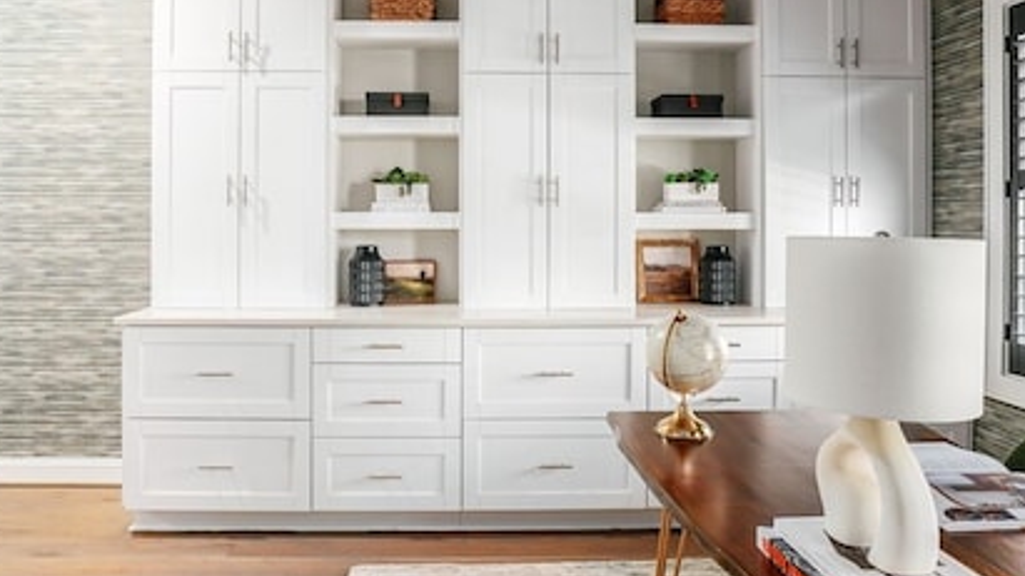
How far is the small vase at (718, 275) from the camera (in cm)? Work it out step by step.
Edge pixels: (718, 244), (718, 305)
Actual span ≈ 27.7 cm
Span in the image = 305 - 244 = 61 px
Focal length ≈ 830 px
Depth = focal length · actual span / span in the image = 830 · 27.7 / 61 = 376.9 cm
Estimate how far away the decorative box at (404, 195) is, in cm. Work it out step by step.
Edge pixels: (373, 198), (429, 198)
Actual span ≈ 25.7 cm
Span in the image = 429 - 373 = 56 px
Depth = focal length · actual span / span in the image = 830 · 25.7 / 56 = 380.9 cm
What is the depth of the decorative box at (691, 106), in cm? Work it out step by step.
Edge pixels: (649, 105), (723, 105)
Actual span ≈ 33.4 cm
Span in the image = 723 - 649 = 74 px
Depth = focal length · actual span / span in the image = 830 · 33.4 / 74 = 374.6 cm
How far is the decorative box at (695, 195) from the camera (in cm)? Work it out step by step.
Edge pixels: (662, 195), (719, 195)
Actual span ≈ 25.8 cm
Span in the image = 719 - 662 = 57 px
Depth = focal length · actual span / span in the image = 830 · 25.8 / 57 = 375.7 cm
